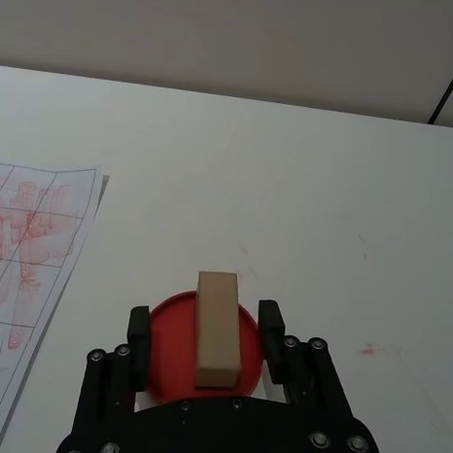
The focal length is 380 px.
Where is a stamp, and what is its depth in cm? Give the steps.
Position in the image: (217, 329)
Endpoints: (217, 387), (220, 272)
Size in the image = √((220 - 217)² + (387 - 272)²) = 115 px
Actual size ≈ 4.7 cm
Depth = focal length × actual size / size in the image = 380 × 4.7 / 115 = 15.5 cm
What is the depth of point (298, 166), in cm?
28.3
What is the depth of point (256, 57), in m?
0.31
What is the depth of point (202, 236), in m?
0.25
